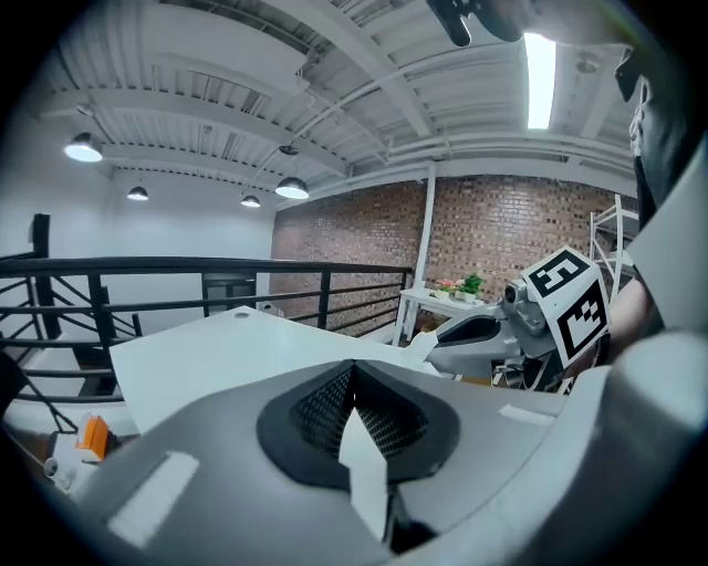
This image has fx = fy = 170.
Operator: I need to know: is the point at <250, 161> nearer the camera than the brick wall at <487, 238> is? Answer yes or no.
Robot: No
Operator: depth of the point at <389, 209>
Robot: I'd say 265.8 cm.
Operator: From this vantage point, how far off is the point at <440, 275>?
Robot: Maybe 216.0 cm.
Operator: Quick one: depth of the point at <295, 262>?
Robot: The point at <295, 262> sits about 104.9 cm away.
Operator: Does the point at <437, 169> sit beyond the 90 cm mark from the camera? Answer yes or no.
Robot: Yes
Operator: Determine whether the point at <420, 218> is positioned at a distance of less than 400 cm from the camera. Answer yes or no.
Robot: Yes
